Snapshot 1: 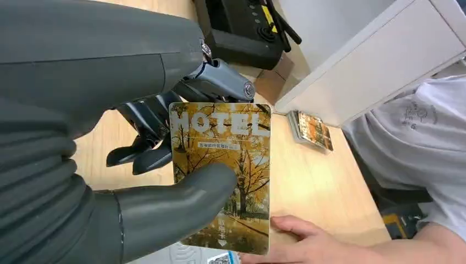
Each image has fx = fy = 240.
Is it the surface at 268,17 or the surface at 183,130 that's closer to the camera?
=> The surface at 183,130.
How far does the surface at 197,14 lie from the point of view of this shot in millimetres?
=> 395 mm.
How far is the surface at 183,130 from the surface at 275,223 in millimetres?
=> 188 mm.
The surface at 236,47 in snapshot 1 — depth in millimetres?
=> 346 mm.
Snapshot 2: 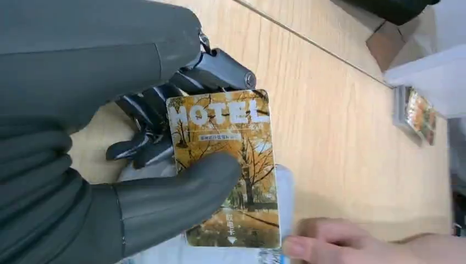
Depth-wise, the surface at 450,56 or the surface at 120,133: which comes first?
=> The surface at 120,133.
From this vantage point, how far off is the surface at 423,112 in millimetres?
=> 324 mm.
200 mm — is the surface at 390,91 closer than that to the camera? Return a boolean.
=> False
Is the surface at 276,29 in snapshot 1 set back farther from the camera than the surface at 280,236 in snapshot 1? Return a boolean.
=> True
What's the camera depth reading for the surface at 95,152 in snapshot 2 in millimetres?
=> 136 mm.
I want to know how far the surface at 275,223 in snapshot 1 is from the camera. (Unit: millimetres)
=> 271 mm.
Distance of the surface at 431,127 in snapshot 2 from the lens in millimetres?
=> 332 mm.
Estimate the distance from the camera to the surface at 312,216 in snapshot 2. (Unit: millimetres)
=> 210 mm.
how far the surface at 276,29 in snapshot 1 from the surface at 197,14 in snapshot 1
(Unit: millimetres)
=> 134 mm.
